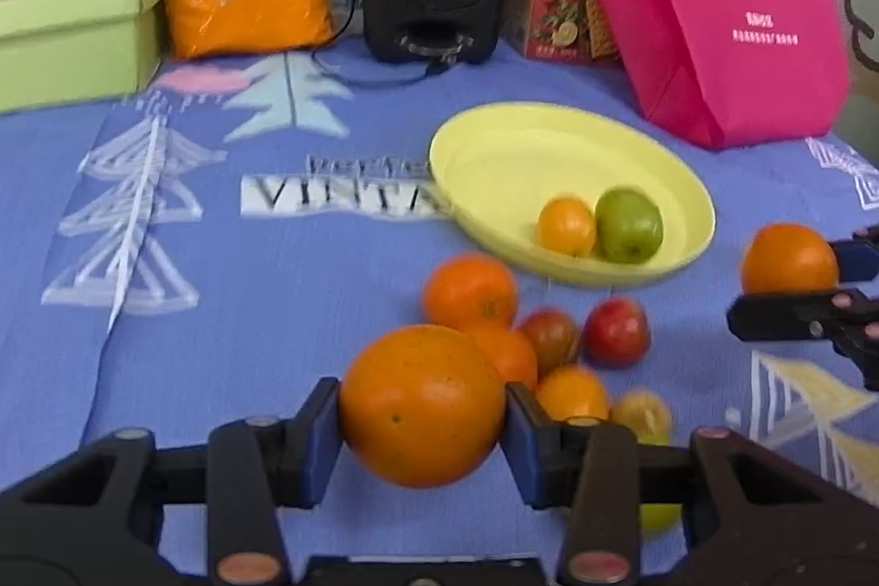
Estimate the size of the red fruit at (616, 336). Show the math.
Real size ≈ 3.1 cm
Opposite edges: (616, 297), (616, 367)
Size in the image = 367 − 297 = 70 px
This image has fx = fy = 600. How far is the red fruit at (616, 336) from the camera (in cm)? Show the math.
Depth = focal length × real size / size in the image = 600 × 3.1 / 70 = 26.6 cm
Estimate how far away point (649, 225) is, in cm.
30.8
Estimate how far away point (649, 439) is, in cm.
20.1
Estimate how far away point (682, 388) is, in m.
0.249
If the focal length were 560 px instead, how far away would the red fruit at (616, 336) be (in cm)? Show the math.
Depth = focal length × real size / size in the image = 560 × 3.1 / 70 = 24.8 cm
